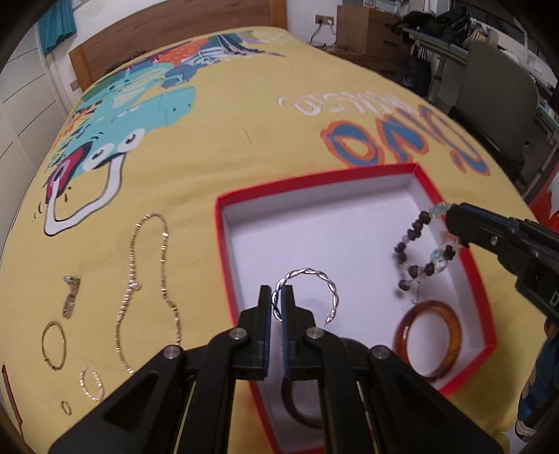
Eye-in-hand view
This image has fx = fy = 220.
Q1. Give an estimate of the distance between the yellow bedspread seen at (244,115) and point (427,108). Reply in plain English.
A1. distance from the yellow bedspread seen at (244,115) to point (427,108) is roughly 43.7 cm

Q2. How far is the yellow bedspread seen at (244,115) from where the picture was taken? Reply in plain English.
A2. In this image, the depth of the yellow bedspread seen at (244,115) is roughly 30.4 cm.

Q3. How far are point (398,329) and point (227,375) from each other? Reply in plain English.
A3. Point (398,329) and point (227,375) are 14.7 cm apart.

Q4. Find which of point (227,375) and point (378,329) lies farther from the camera. Reply in plain English.
A4. Of point (227,375) and point (378,329), the one with the larger depth is point (378,329).

Q5. Okay, point (286,403) versus point (398,329): which one's closer to the camera? Reply in plain English.
A5. Between point (286,403) and point (398,329), the one more in the foreground is point (286,403).

